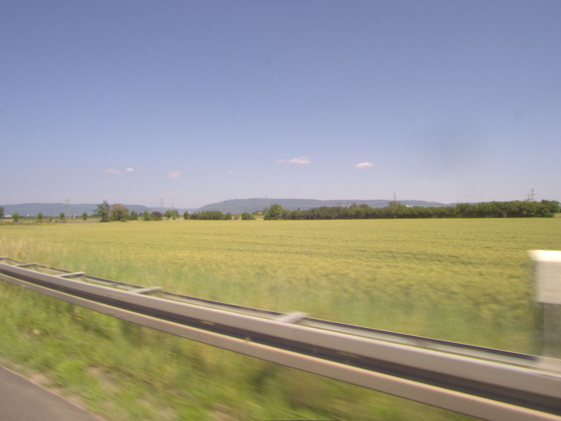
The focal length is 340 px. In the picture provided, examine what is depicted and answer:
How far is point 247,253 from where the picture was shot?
20.3m

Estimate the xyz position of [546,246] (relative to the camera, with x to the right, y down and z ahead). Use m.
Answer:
(17.33, 2.27, 21.48)

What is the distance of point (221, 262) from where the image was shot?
14391 millimetres

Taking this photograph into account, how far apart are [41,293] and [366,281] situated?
7.49 meters

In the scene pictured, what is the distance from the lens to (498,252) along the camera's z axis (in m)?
19.1

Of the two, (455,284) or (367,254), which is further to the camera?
(367,254)

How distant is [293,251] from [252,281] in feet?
40.3

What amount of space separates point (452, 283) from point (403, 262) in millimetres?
5743

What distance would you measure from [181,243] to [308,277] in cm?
2079

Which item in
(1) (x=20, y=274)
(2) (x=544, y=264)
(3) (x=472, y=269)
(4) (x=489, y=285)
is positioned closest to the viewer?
(1) (x=20, y=274)

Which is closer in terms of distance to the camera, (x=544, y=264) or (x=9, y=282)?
(x=9, y=282)

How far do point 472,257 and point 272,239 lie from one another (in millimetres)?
19056

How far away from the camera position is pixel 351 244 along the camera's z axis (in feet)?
84.3

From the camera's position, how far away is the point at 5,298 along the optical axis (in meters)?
5.56

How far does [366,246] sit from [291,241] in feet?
27.0

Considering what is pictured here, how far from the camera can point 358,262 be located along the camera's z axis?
15.2m

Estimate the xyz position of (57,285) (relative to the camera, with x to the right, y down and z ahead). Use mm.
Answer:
(-3040, 984, 4857)

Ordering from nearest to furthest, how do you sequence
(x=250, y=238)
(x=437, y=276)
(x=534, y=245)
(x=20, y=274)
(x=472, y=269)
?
(x=20, y=274) → (x=437, y=276) → (x=472, y=269) → (x=534, y=245) → (x=250, y=238)

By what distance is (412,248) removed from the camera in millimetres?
21530

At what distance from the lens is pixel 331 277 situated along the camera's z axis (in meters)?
10.4

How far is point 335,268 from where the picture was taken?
39.5 feet

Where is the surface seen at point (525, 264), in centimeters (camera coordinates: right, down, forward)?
(1108, 233, 1495)

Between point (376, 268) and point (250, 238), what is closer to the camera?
point (376, 268)
